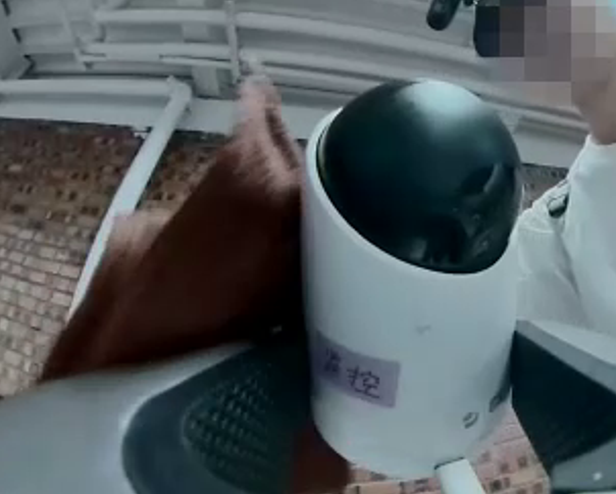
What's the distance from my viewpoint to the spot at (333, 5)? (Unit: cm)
about 139.8 centimeters
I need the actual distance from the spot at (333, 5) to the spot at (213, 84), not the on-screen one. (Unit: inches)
about 32.4 inches
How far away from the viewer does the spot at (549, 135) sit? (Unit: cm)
about 169.2 centimeters
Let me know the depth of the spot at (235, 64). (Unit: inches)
about 55.5 inches
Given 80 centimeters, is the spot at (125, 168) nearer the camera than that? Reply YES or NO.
NO
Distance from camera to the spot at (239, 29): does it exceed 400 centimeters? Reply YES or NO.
NO
